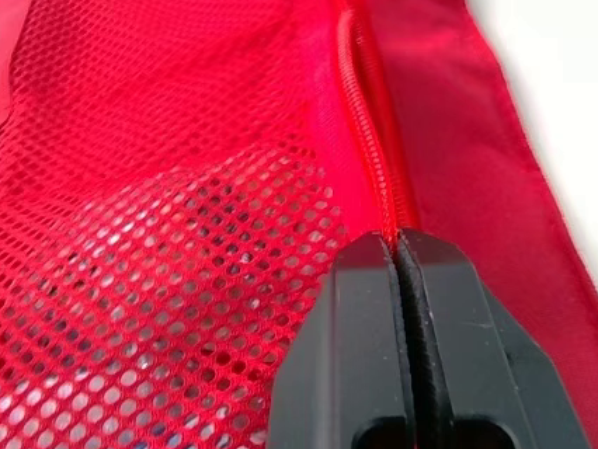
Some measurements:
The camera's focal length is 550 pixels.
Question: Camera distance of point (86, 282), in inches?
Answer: 5.5 in

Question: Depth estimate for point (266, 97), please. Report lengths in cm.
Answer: 15.6 cm

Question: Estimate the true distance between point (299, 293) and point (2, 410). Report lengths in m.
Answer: 0.071 m

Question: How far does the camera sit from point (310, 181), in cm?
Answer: 13.4 cm

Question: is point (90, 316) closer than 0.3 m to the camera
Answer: yes

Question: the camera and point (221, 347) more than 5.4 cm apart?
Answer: yes

